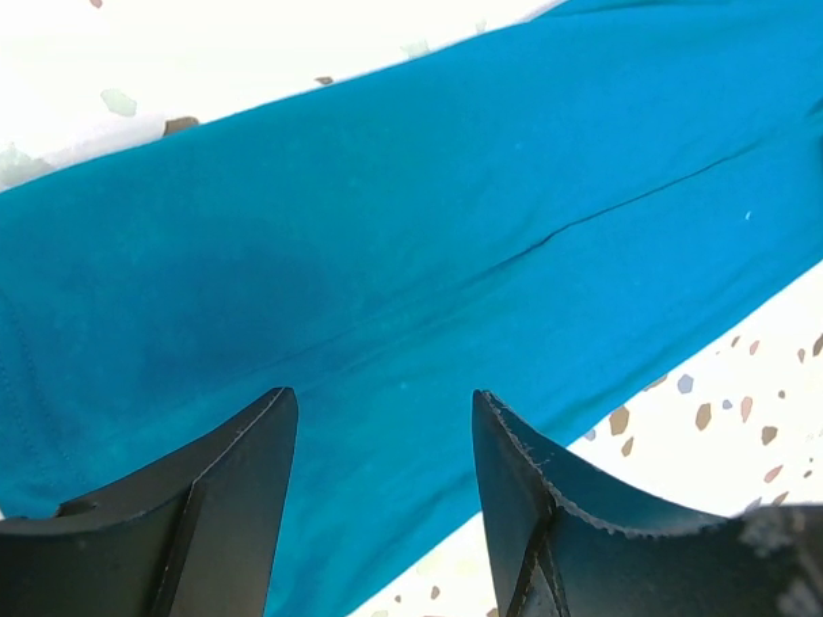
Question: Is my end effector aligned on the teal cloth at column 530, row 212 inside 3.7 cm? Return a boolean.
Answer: false

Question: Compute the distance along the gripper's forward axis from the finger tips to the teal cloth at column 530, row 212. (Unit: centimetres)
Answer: 9.2 cm

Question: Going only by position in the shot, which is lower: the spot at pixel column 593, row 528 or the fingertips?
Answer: the spot at pixel column 593, row 528

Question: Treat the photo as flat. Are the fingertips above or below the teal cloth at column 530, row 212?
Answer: below

